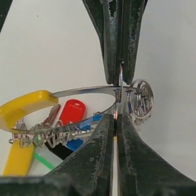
Prompt: Which object lies further away from the lens, the keys located at (71,112) or the point at (136,34)? Tell me briefly.
Response: I'd go with the keys located at (71,112).

Prompt: How much is the distance from the keys located at (71,112) to the point at (156,170)? Tell me briefly.
Response: approx 24.5 cm

Prompt: how far away is the point at (141,35) from the camera in this shot
Tell me briefly.
Response: 38.7 cm or so.

Prompt: depth of the point at (35,54)
Tell me briefly.
Response: 33.8 cm.

Prompt: Would you say the point at (168,178) is behind the point at (13,84), depth-wise, from the camera's view? Reply YES or NO.
Response: NO.

